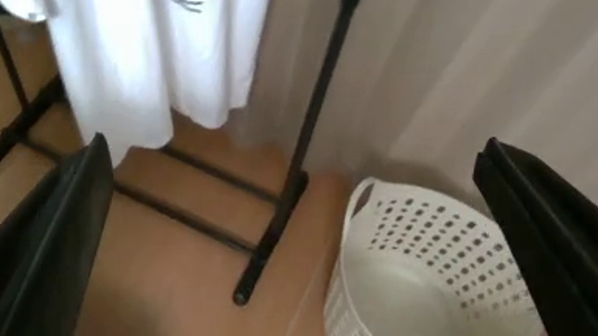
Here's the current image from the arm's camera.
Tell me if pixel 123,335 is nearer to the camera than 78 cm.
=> No.
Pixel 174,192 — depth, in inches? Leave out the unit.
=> 48.7
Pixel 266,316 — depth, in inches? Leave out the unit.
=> 43.6
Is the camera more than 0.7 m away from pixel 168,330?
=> Yes.
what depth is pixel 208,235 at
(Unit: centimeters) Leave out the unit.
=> 118.2
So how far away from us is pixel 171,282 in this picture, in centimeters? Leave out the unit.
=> 110.7
